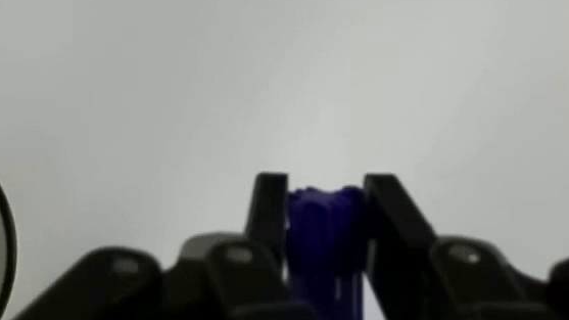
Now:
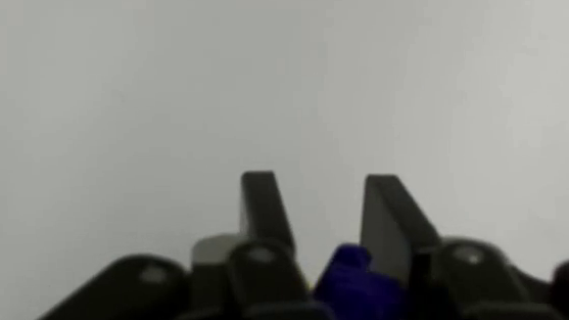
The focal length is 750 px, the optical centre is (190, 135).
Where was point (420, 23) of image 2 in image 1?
[151, 5]
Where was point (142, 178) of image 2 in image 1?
out of view
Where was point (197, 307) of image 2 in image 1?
on the gripper
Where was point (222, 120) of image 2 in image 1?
out of view
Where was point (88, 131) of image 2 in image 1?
out of view
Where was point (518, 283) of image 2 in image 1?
on the gripper
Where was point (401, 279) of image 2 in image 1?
on the gripper
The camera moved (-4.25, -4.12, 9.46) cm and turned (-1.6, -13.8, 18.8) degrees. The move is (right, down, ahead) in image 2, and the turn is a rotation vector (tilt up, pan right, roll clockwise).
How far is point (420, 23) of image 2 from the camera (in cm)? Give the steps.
Same point in image 1: (151, 5)
Lens distortion: small
Corrected for the turn = (151, 5) rotated by (1.6, 13.8, -18.8) degrees = (286, -28)
Disparity in x = 286 - 420 = -134 px
Pixels from centre = 286 - 190 = 96 px
Depth = (focal length * move right - pixels from centre * move ahead) / disparity = (750 * (-4.25) - 96 * 9.46) / (-134) = (-3187.5 - 908.16) / (-134) = -4095.66 / (-134) = 30.6 cm
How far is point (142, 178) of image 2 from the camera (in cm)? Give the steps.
Same point in image 1: out of view, so can't triangulate
Depth by eye ≈ 28.3 cm
